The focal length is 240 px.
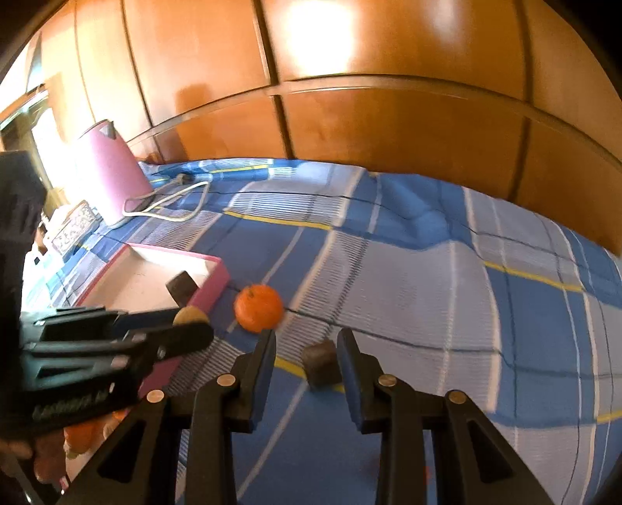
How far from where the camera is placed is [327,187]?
0.304m

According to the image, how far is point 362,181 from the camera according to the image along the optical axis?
29.4 centimetres

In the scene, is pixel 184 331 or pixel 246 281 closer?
pixel 184 331

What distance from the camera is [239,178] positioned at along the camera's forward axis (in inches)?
16.06

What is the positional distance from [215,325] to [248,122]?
0.357 metres

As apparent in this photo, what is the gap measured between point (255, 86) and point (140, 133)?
41.0 centimetres

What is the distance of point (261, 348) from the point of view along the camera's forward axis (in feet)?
0.325

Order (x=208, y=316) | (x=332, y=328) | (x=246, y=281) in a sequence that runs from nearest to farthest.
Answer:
(x=332, y=328) → (x=208, y=316) → (x=246, y=281)

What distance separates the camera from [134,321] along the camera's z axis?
11.9 cm

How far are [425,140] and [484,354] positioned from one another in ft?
0.956

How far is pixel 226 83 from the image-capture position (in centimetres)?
31.1

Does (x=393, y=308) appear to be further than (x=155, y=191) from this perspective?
No

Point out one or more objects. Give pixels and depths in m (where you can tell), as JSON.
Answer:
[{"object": "patterned tin", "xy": [76, 227]}, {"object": "pink kettle", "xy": [111, 171], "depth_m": 0.335}]

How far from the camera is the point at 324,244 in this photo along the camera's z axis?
9.77 inches

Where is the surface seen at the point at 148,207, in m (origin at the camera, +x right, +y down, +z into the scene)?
(-0.329, -0.132, 0.409)

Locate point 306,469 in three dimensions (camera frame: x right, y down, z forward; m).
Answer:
(0.000, 0.122, 0.109)

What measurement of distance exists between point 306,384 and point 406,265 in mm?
140

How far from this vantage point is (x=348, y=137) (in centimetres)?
32.3
